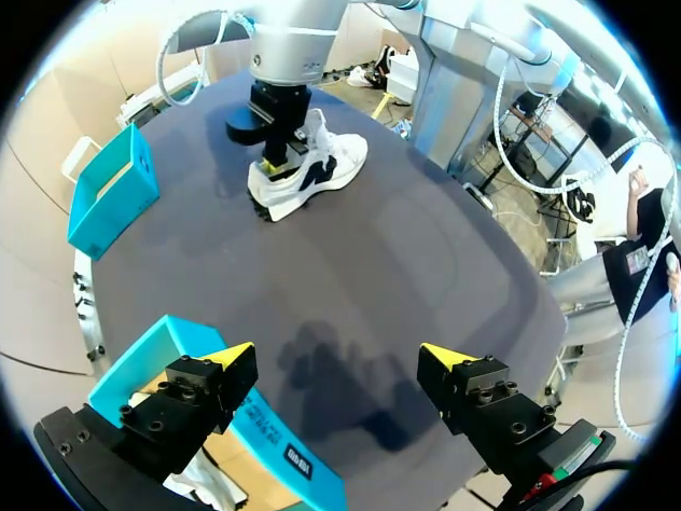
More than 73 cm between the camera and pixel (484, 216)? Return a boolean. False
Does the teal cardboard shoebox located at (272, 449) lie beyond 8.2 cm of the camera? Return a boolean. True
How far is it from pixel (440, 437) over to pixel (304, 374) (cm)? 28.3 cm
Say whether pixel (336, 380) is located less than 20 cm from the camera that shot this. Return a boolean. False
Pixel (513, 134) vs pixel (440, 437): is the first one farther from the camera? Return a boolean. True
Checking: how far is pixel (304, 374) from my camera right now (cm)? 33.4 cm
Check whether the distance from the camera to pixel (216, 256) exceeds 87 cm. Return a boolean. False
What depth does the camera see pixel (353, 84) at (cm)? 211.1 cm
